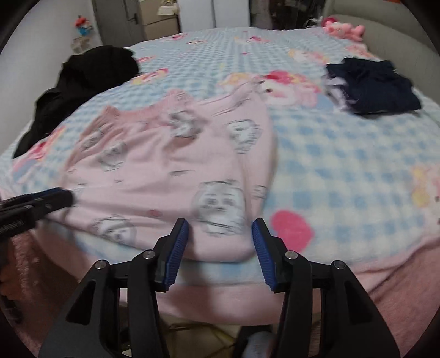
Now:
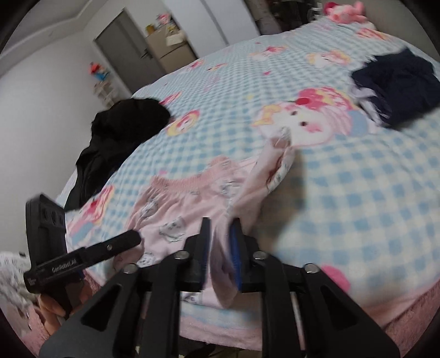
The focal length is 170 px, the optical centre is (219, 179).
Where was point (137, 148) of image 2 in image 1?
[98, 94]
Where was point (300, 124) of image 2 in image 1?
[266, 90]
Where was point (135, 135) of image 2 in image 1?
[99, 82]
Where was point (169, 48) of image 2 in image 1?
[158, 17]
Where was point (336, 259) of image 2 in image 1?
[298, 198]
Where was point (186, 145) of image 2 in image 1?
[147, 91]
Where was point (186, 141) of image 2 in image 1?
[148, 88]
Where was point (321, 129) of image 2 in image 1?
[285, 97]
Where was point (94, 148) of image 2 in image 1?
[57, 90]
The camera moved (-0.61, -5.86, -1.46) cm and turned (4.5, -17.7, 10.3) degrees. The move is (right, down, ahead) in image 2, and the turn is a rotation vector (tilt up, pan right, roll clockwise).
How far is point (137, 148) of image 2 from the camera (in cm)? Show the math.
In image 1: (98, 94)
Lens distortion: too large to triangulate
Depth ≈ 46.1 cm
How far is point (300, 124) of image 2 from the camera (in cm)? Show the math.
In image 1: (266, 90)
Lens distortion: too large to triangulate
Depth ≈ 23.9 cm
